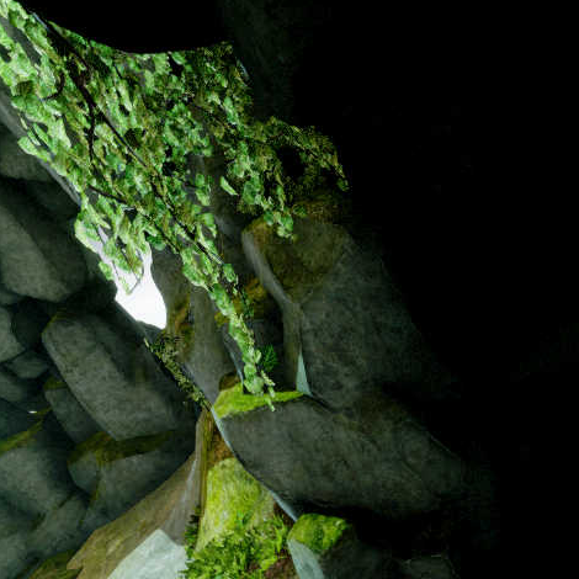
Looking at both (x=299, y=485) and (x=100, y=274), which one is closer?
(x=299, y=485)

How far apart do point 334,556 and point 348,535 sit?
0.89 feet

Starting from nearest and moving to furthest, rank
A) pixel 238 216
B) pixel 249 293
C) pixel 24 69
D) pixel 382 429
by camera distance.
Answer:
pixel 24 69
pixel 382 429
pixel 249 293
pixel 238 216

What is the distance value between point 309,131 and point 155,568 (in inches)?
410

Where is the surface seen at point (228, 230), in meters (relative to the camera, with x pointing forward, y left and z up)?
(6.70, 0.96, 0.93)

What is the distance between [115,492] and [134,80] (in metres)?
14.1

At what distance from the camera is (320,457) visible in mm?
5019

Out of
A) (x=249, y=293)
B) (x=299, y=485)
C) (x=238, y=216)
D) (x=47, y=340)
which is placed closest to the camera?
(x=299, y=485)

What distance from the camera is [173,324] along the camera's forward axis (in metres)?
10.3

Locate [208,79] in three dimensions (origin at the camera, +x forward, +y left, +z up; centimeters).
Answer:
(446, 83, 222)

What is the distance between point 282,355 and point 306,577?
111 inches

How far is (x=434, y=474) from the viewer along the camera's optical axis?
180 inches

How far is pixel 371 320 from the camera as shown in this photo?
4605mm

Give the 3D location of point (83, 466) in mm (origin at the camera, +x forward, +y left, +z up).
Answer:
(14909, 7525, -6603)

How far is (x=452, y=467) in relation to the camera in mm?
4580

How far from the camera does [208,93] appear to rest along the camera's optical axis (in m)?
4.36

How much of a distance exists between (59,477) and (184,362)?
9.71 meters

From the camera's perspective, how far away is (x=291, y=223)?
14.8ft

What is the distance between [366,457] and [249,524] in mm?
3258

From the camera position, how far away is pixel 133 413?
14.6m

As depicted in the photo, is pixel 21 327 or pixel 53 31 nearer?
pixel 53 31

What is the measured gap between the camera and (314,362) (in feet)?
15.7
